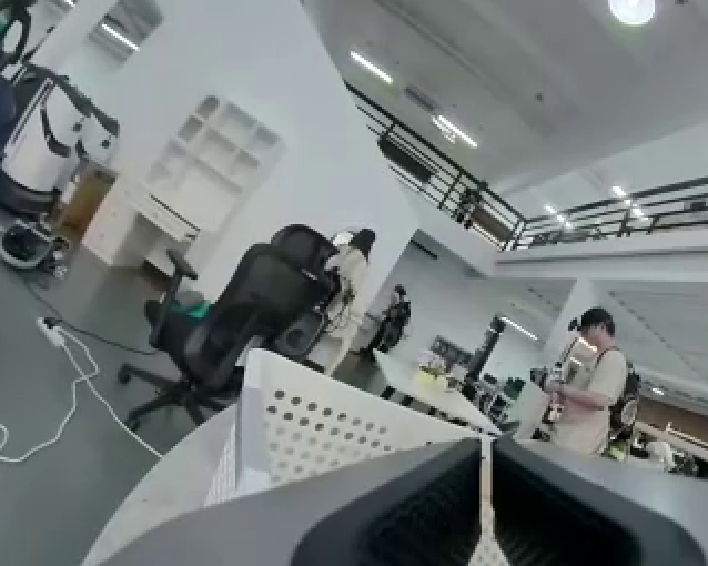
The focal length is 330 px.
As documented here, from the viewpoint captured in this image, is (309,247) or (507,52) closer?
(309,247)

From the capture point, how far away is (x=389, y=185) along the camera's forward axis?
3742 mm

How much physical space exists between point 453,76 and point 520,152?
7.387ft

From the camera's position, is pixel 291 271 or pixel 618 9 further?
pixel 618 9

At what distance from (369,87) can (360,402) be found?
929.3 centimetres

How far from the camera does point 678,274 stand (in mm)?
1936

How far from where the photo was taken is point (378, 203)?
147.02 inches

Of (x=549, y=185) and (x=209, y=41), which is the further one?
(x=549, y=185)

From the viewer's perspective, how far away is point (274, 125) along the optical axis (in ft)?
11.535

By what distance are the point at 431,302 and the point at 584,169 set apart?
4.007m

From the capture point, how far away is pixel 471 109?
666.9cm

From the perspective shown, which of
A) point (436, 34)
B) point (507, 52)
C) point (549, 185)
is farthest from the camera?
point (549, 185)

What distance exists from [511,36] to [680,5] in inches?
110.73

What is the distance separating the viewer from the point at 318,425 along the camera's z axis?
317 mm

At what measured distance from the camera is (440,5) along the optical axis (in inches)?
190.61

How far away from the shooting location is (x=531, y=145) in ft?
20.488

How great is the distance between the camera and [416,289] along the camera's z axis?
5.683 meters

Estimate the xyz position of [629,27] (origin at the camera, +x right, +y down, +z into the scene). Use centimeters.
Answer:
(336.2, -360.1, 281.6)

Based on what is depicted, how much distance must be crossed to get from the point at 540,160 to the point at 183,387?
697.6cm

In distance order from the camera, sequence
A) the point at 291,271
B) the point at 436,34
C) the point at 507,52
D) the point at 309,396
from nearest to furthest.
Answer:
the point at 309,396
the point at 291,271
the point at 507,52
the point at 436,34

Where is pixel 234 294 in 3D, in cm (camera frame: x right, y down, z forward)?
(-48.1, 4.4, 140.6)

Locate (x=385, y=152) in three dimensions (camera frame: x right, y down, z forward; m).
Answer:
(0.432, -2.162, 5.416)

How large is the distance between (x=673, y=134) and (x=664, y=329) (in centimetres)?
310.9
